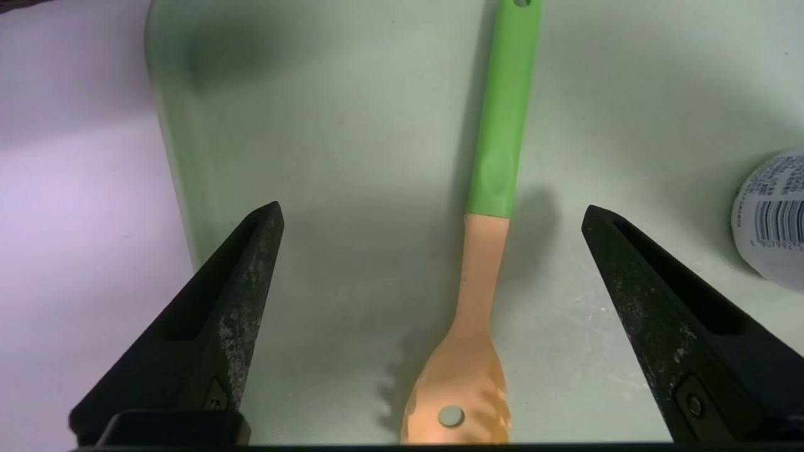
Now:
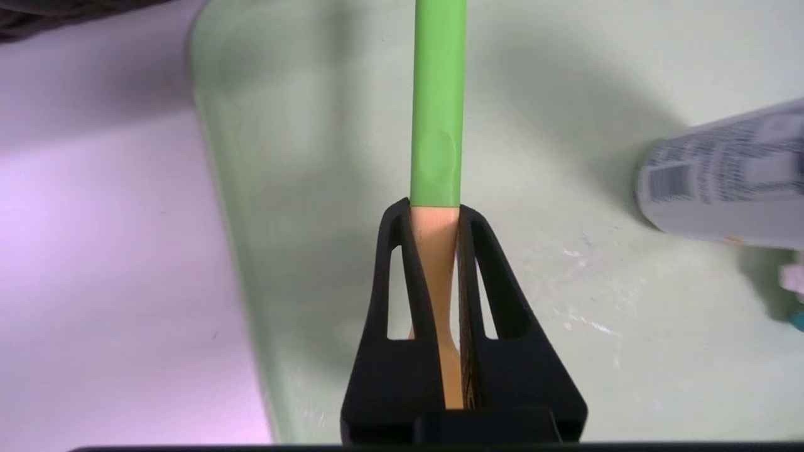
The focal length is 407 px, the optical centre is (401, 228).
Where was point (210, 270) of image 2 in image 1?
hidden
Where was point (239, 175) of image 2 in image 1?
[214, 195]
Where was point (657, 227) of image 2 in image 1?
[759, 273]
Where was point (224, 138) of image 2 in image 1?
[195, 149]
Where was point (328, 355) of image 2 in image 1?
[322, 416]
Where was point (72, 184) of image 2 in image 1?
[22, 202]
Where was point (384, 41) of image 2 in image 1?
[397, 21]
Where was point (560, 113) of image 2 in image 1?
[630, 118]
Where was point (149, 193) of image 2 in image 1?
[110, 214]
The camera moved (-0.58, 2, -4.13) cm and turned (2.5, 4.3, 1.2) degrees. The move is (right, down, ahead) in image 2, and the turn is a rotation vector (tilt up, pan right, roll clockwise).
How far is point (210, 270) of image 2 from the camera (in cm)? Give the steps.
Match in image 1: hidden, so can't triangulate
Depth ≈ 18.9 cm
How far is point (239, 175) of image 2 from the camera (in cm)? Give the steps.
Match in image 1: (214, 195)
Lens distortion: small
Corrected for the turn = (214, 195) rotated by (-2.5, -4.3, -1.2) degrees = (176, 216)
Parallax in x = 176 − 239 = -63 px
Pixels from centre = 176 − 401 = -225 px
Depth = (focal length × move right − pixels from centre × move ahead) ÷ parallax = (407 × (-0.58) − (-225) × (-4.13)) ÷ (-63) = (-236.06 − 929.25) ÷ (-63) = -1165.31 ÷ (-63) = 18.5 cm
